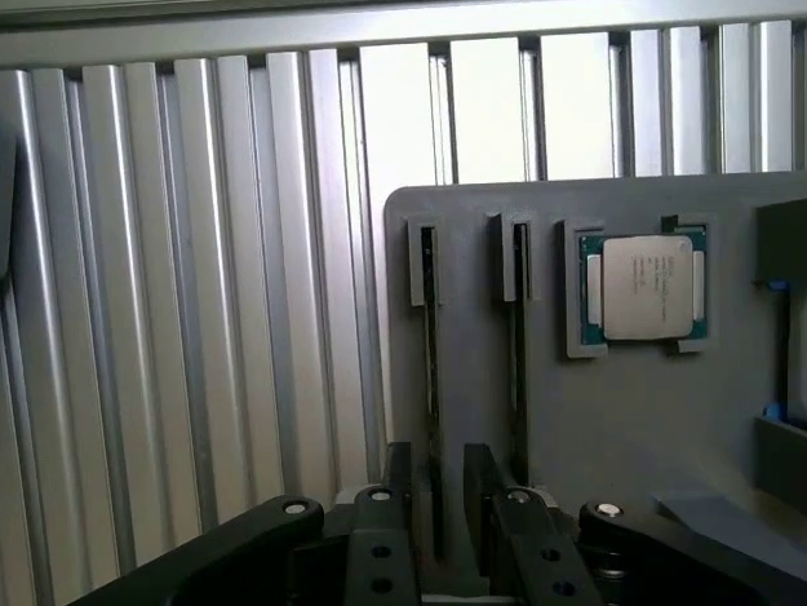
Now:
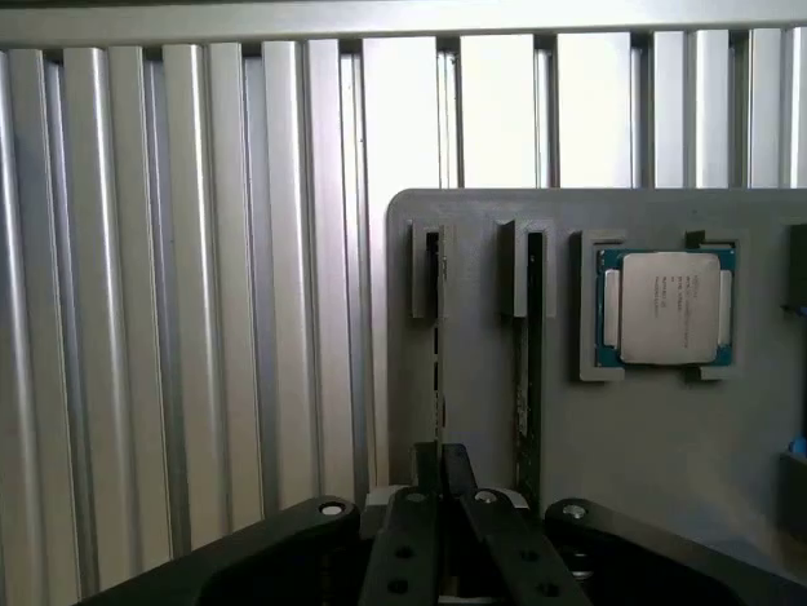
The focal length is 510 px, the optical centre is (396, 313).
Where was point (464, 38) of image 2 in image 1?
[453, 43]
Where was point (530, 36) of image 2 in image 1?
[514, 39]
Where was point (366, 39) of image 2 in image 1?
[362, 47]
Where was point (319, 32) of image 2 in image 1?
[319, 43]
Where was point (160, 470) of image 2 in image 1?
[187, 452]
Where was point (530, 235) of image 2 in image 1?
[515, 226]
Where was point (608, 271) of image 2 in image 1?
[590, 256]
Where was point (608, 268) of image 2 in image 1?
[590, 253]
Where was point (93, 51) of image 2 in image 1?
[110, 68]
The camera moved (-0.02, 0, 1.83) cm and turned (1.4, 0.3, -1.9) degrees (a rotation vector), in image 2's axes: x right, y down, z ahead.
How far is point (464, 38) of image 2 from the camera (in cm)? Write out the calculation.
Same point in image 1: (453, 43)
Lens distortion: small
Corrected for the turn = (453, 43) rotated by (-1.4, -0.3, 1.9) degrees = (458, 61)
Disparity in y = 61 - 38 = 23 px
Pixels from centre = 61 - 313 = -252 px
Depth = (focal length * move down - pixels from centre * move ahead) / disparity = (510 * 0 - (-252) * 1.83) / 23 = (0 - (-461.16)) / 23 = 461.16 / 23 = 20.1 cm
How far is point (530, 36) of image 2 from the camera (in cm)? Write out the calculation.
Same point in image 1: (514, 39)
Lens distortion: small
Corrected for the turn = (514, 39) rotated by (-1.4, -0.3, 1.9) degrees = (518, 59)
Disparity in y = 59 - 36 = 23 px
Pixels from centre = 59 - 313 = -254 px
Depth = (focal length * move down - pixels from centre * move ahead) / disparity = (510 * 0 - (-254) * 1.83) / 23 = (0 - (-464.82)) / 23 = 464.82 / 23 = 20.2 cm
